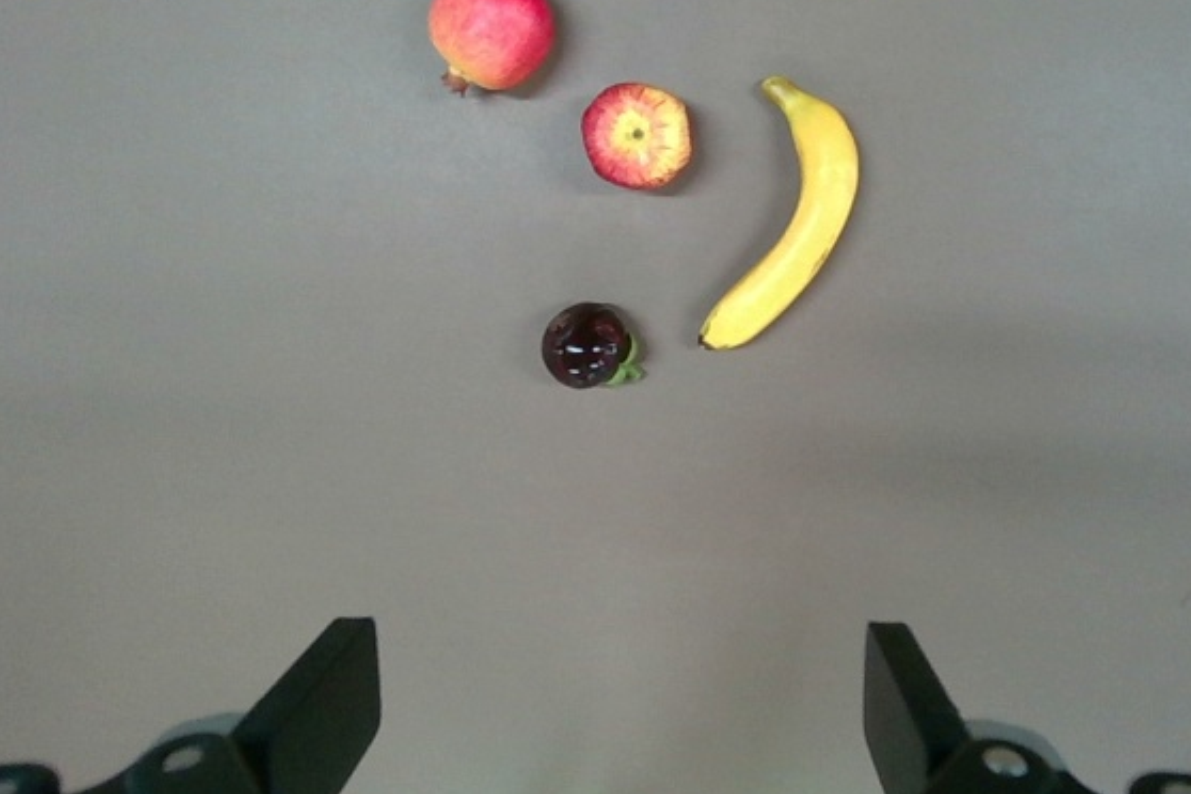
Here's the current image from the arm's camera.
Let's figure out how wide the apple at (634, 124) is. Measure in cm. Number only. 6.8
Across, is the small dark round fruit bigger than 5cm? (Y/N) Y
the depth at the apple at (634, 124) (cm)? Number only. 52.5
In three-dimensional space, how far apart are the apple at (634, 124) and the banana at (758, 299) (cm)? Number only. 14.2
